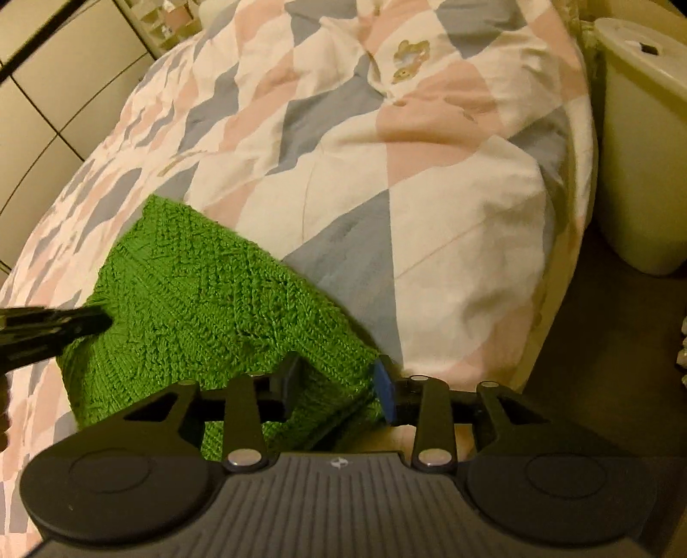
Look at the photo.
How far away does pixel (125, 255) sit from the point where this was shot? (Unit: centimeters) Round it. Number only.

23

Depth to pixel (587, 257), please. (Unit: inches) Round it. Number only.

25

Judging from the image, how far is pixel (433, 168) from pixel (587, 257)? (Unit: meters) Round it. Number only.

0.70

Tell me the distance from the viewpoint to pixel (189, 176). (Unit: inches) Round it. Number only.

14

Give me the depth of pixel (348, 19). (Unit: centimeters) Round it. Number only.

35

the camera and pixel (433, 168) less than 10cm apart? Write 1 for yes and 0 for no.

0

